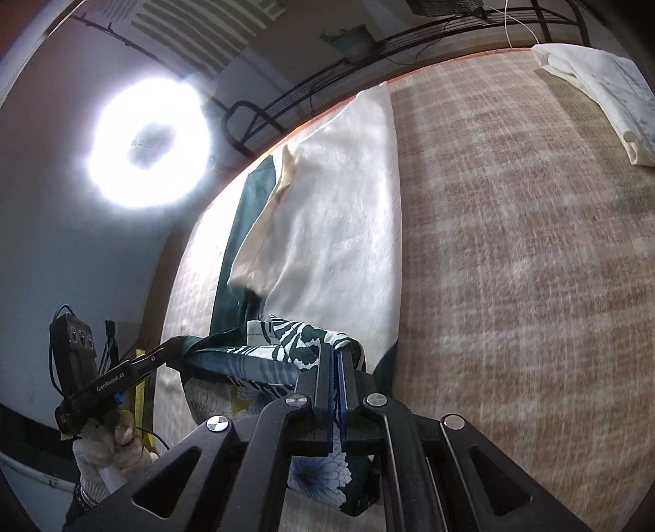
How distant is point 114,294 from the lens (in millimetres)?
1803

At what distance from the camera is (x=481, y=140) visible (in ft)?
0.496

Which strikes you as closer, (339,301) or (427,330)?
(427,330)

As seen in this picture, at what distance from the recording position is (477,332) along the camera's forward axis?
11.8 centimetres

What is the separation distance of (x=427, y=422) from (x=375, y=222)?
0.498ft

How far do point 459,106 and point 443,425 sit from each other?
0.855ft

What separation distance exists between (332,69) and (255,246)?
926 millimetres

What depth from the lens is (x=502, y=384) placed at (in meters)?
0.099

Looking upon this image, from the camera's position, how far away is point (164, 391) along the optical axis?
0.397 meters

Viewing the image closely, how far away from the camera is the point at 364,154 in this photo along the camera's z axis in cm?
22.9

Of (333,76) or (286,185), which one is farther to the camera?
(333,76)

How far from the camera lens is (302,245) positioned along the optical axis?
0.236m

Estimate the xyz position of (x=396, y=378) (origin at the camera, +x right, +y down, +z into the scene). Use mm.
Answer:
(40, 56, 138)

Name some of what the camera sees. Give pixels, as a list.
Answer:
- ring light [150, 143]
- pale garment [605, 90]

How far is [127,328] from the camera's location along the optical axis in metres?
1.899

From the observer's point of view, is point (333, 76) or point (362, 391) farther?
point (333, 76)

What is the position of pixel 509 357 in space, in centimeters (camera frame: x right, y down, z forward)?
(9.3, 3.8, 10.2)

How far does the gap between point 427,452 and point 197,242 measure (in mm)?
588
